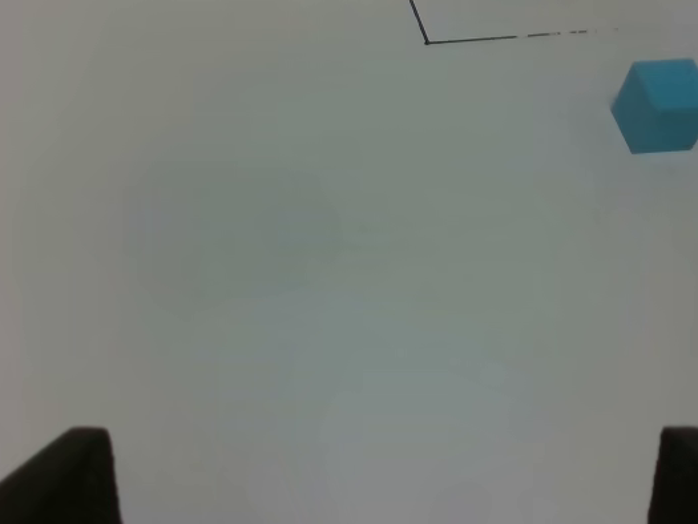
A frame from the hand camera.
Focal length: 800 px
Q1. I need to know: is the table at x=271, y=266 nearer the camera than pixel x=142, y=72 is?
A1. Yes.

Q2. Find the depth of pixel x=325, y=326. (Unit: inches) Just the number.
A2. 15.3

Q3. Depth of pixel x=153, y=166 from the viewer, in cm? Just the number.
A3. 44.0

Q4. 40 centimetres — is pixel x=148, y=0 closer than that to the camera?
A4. No.

